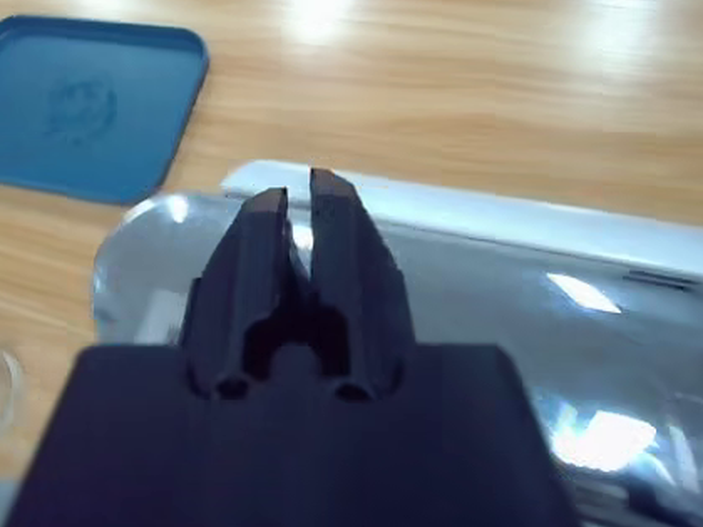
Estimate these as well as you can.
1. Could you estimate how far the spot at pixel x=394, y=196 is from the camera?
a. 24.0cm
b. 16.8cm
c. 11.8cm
c
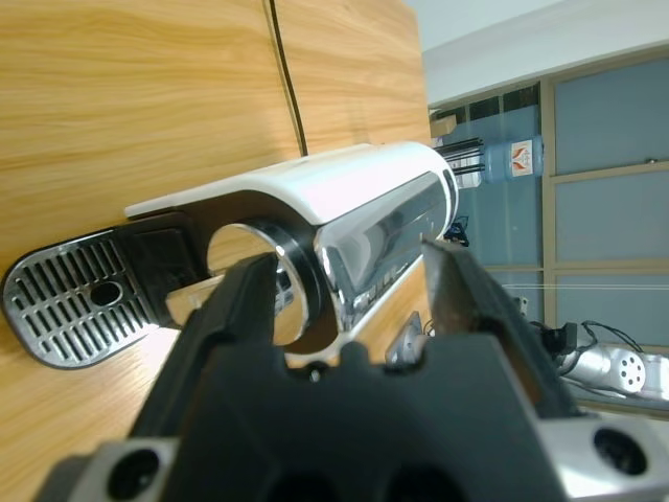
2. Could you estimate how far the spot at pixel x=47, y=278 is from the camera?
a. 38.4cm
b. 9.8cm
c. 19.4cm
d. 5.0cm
c
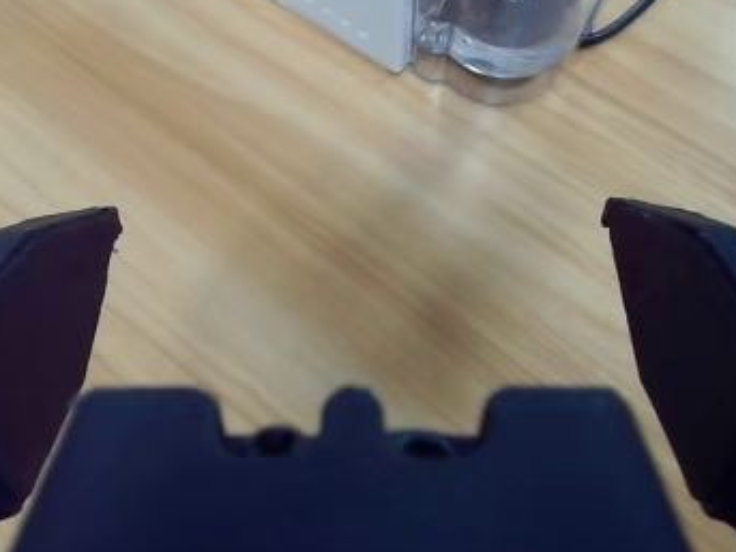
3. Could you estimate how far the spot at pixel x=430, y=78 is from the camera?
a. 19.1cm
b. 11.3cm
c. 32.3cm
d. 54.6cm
c
